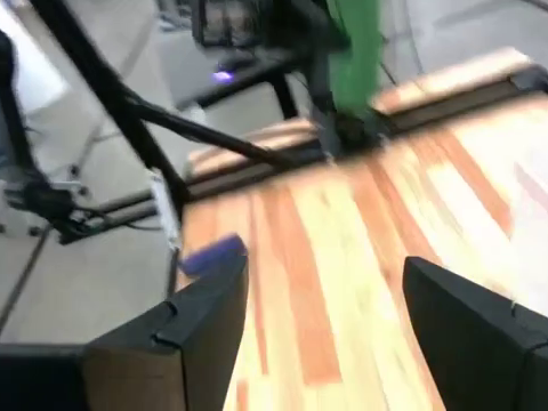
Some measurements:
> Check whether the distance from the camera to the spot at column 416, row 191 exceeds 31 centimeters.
Yes
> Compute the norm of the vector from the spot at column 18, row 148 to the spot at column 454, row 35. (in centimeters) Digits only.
297.1
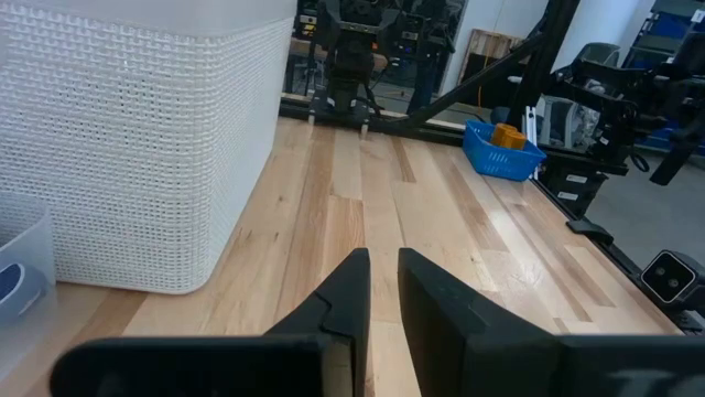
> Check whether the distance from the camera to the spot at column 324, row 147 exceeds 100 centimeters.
No
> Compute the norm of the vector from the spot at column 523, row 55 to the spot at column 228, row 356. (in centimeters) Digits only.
79.3
